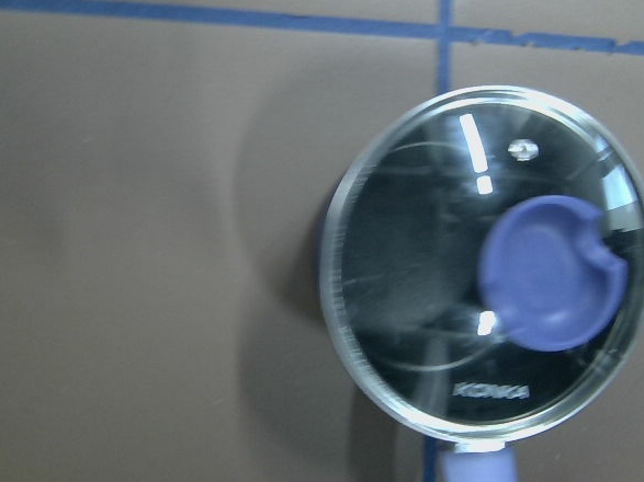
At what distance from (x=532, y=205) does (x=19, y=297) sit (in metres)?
0.28

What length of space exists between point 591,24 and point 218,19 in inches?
10.03

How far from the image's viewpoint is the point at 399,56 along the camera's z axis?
0.33 meters

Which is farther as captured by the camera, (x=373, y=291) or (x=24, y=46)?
(x=24, y=46)

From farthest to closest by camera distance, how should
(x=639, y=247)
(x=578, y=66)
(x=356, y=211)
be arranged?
(x=578, y=66) → (x=639, y=247) → (x=356, y=211)

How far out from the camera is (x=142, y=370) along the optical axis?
0.31 meters

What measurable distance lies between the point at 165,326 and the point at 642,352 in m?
0.33

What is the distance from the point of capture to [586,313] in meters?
0.21

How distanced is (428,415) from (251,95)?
21.2 cm

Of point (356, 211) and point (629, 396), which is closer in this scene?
point (356, 211)

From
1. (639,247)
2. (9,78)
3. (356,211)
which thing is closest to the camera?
(356,211)

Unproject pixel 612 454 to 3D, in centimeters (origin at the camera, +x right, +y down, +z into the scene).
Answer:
(21.0, 15.4, 36.5)

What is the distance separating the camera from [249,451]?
1.065 ft

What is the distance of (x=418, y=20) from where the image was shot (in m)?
0.33

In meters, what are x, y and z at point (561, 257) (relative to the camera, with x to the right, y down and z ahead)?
(0.101, 0.007, 0.215)

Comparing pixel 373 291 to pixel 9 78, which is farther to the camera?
pixel 9 78

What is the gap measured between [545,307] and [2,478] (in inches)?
12.53

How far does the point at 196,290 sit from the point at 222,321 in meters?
0.03

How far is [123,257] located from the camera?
1.017 ft

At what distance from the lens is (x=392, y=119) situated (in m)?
0.33

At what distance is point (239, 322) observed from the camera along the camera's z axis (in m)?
0.32

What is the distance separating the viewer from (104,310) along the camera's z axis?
0.31 meters

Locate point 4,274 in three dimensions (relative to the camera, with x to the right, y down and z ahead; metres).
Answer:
(-0.185, 0.020, 0.299)
